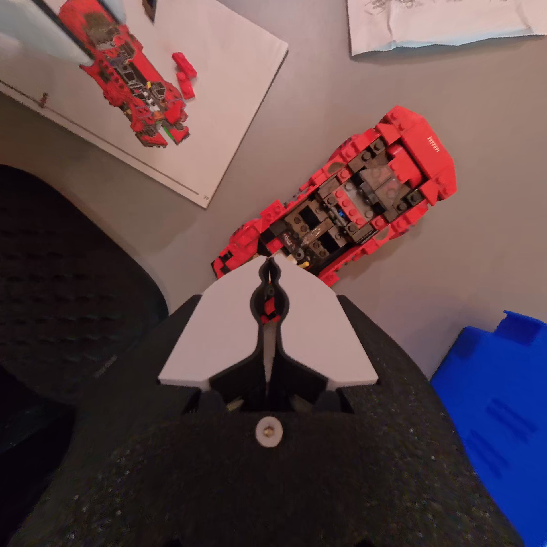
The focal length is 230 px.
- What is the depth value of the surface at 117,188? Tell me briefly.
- Along the camera's viewing axis, the surface at 117,188 is 17.4cm out.
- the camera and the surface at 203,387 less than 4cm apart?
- No.
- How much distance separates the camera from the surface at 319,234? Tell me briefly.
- The surface at 319,234 is at a depth of 16.7cm.
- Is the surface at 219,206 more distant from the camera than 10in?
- No.
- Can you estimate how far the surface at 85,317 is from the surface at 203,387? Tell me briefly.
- A string stretched from the surface at 203,387 to the surface at 85,317 would measure 15.8cm.
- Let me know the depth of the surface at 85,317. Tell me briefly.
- The estimated depth of the surface at 85,317 from the camera is 16.8cm.
